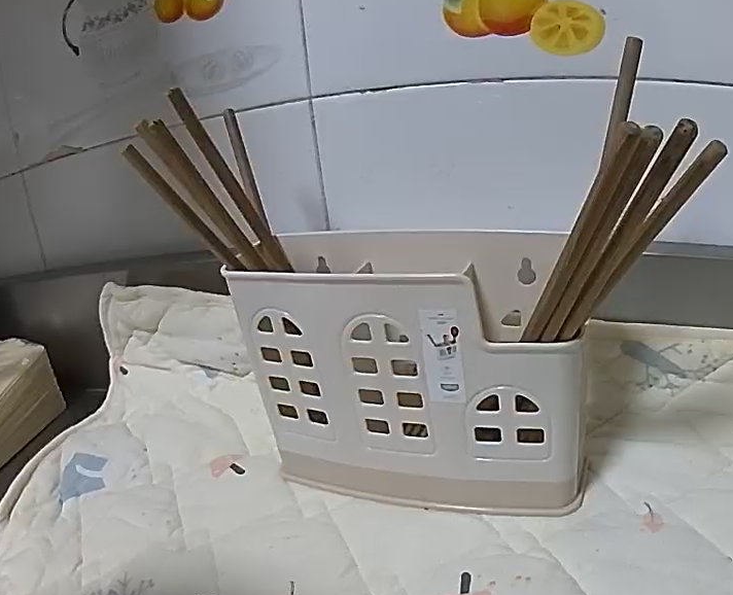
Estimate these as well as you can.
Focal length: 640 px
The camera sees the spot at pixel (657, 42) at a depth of 33.6 centimeters.
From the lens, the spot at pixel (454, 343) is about 29.8 centimeters away.
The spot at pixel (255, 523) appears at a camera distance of 35.9 centimeters.
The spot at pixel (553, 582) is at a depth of 27.5 centimeters.
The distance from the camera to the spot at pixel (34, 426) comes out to 52.8 centimeters.
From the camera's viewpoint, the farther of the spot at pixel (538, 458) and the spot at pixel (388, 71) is the spot at pixel (388, 71).
